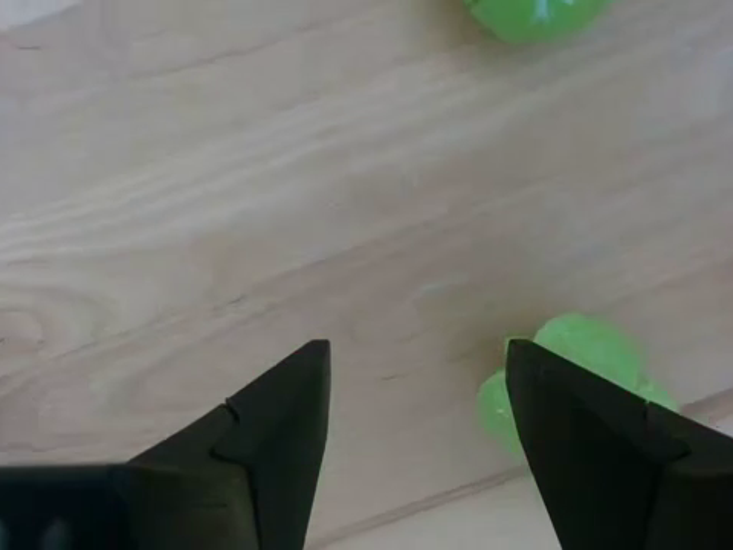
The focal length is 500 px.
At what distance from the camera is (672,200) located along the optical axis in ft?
0.523

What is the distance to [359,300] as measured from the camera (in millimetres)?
162

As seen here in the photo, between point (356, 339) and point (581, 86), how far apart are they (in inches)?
4.21

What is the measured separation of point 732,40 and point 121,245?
0.660 ft

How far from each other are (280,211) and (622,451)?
0.387 ft

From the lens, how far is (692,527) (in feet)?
0.170

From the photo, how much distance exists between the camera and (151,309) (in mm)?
160

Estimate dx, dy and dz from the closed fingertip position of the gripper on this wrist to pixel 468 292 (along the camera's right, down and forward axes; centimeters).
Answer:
(2.1, -1.4, 5.3)

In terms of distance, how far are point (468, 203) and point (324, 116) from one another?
0.171ft

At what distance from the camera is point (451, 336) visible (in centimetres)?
16.5

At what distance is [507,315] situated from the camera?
0.540 ft

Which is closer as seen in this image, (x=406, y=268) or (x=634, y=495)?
(x=634, y=495)

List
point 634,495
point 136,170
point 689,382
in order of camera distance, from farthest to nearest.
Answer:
point 689,382, point 136,170, point 634,495

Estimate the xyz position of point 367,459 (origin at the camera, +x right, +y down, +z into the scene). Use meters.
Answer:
(0.000, 0.064, 0.172)

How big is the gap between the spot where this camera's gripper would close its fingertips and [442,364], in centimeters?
6.0

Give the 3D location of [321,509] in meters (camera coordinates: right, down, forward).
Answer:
(-0.016, 0.083, 0.175)

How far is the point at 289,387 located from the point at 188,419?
103 millimetres

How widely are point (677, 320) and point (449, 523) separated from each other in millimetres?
108

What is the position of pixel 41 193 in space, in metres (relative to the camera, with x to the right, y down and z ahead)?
(-0.099, -0.025, 0.152)

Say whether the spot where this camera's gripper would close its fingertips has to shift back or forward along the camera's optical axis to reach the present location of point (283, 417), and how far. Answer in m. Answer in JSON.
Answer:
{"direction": "back", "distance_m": 0.039}

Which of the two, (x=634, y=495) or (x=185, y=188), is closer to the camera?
(x=634, y=495)

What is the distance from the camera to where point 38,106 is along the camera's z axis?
0.484ft

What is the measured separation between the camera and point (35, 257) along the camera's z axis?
0.510ft

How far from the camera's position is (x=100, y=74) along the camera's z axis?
14.6cm

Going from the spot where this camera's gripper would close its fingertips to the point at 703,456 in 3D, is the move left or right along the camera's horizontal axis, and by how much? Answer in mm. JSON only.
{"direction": "right", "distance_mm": 27}

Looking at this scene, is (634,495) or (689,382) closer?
(634,495)

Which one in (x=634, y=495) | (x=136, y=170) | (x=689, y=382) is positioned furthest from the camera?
(x=689, y=382)
